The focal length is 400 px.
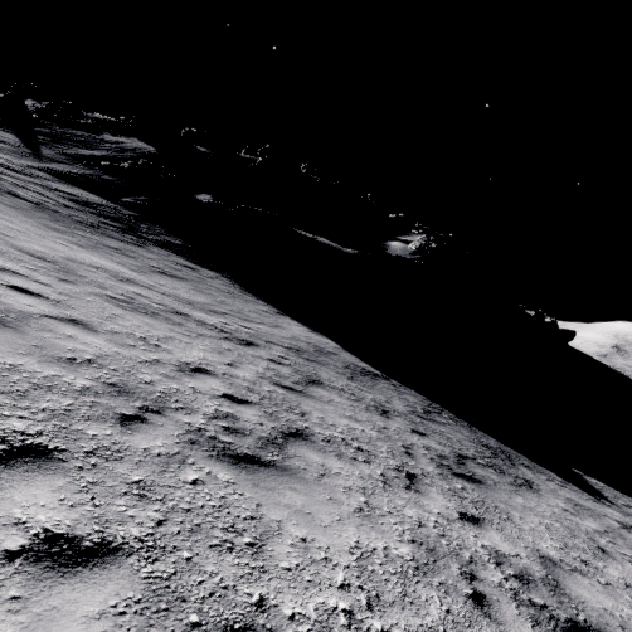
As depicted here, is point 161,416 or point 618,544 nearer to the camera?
point 161,416

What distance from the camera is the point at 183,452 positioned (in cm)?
412

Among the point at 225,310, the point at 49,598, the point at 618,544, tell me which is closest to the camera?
the point at 49,598

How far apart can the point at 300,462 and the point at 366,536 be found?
1.34 metres

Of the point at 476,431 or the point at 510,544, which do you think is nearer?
the point at 510,544

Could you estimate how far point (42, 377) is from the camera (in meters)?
4.18

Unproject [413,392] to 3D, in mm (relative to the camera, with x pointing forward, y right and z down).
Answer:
(15461, 3630, 2940)

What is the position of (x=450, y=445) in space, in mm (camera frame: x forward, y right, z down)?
(10877, 3522, 3473)

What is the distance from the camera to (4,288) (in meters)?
6.22

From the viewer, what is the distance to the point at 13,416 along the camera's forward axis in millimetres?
3315

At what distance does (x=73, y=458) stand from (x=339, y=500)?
3015mm

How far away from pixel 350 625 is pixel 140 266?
1376 centimetres

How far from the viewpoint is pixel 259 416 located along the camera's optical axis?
20.6 feet

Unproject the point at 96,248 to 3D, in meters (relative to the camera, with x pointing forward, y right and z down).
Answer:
(13.72, -7.76, -2.33)

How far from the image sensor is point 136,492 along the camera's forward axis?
3.16 metres

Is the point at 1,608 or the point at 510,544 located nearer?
the point at 1,608

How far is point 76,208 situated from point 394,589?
2069 cm

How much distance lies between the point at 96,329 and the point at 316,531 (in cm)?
491

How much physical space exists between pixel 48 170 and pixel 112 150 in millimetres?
11618

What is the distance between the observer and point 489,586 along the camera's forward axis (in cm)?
455

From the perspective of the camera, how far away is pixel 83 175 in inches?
988

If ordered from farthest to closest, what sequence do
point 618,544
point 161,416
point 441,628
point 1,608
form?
point 618,544
point 161,416
point 441,628
point 1,608

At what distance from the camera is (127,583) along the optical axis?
2319 millimetres
